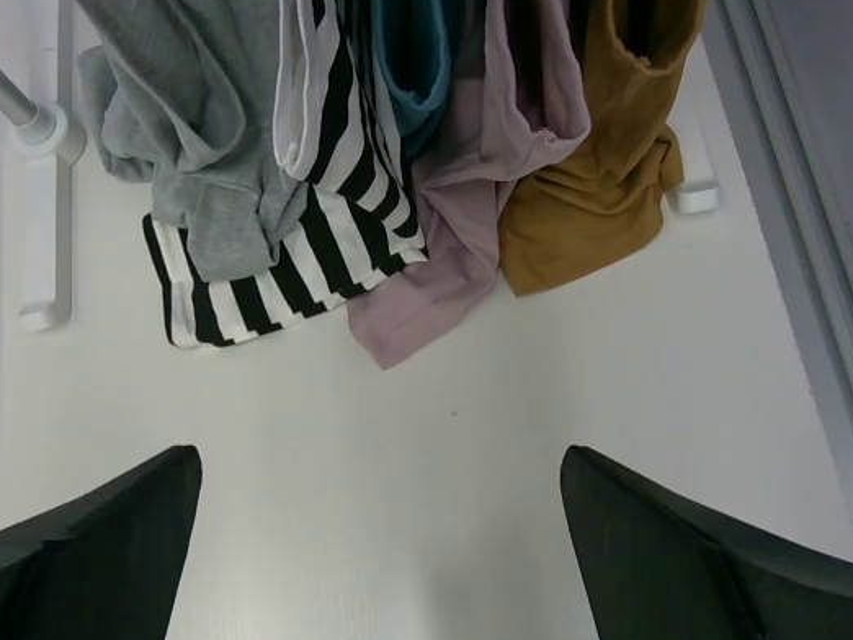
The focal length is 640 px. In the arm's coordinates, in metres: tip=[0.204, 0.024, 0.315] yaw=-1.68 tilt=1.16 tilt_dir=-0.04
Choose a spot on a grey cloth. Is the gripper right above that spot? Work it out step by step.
Grey cloth: at (180, 77)
Where the gripper would land: (457, 529)
Error right in the image ≈ -0.150 m
Error up in the image ≈ 0.266 m
Image right, in the arm's axes = (cos(yaw), sin(yaw)) = (cos(-1.68), sin(-1.68)) = (-0.109, -0.994)
Image up, in the arm's axes = (-sin(yaw), cos(yaw)) = (0.994, -0.109)
Move = error right × image right + error up × image up = -0.150 × (-0.109, -0.994) + 0.266 × (0.994, -0.109) = (0.281, 0.120) m
New position = tip + move = (0.204, 0.024) + (0.281, 0.120) = (0.485, 0.144) m
Distance to move = √(0.281² + 0.120²) = 0.306 m
Lined up (within 0.02 m)? 0.306 ≥ 0.02, so no
